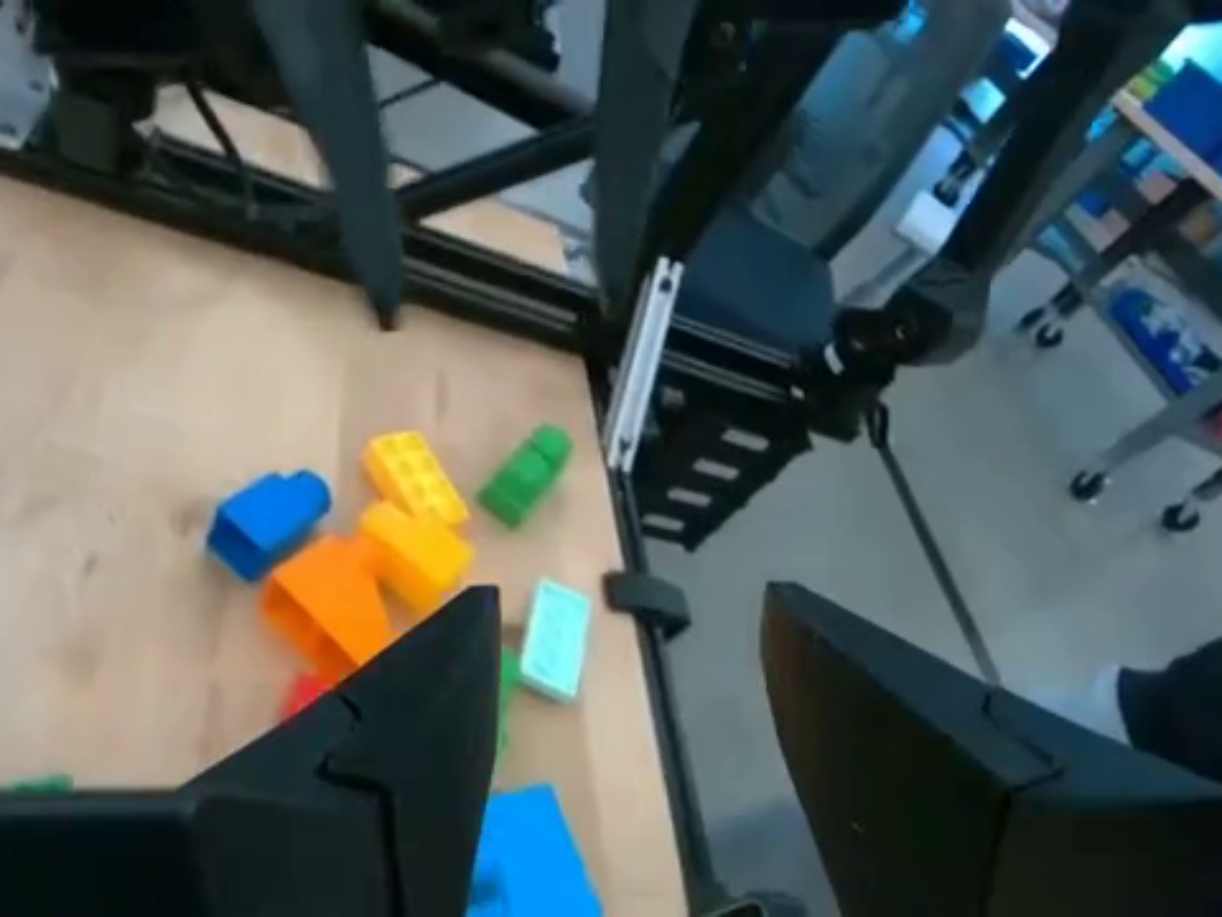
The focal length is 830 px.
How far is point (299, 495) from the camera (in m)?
0.40
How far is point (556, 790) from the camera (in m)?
0.40
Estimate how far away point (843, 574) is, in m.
2.09
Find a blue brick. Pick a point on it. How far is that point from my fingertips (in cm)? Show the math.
Where the fingertips would meet: pixel (625, 611), depth: about 11.0 cm
Blue brick: pixel (273, 510), depth: about 39.1 cm
Forward = object depth - fingertip depth = 39.1 - 11.0 = 28.1 cm
Right of the fingertips: about -14.1 cm
Down from the fingertips: about 0.2 cm
Total distance = sqrt(forward^2 + right^2 + down^2) = sqrt(28.1^2 + (-14.1)^2 + 0.2^2) = 31.4 cm
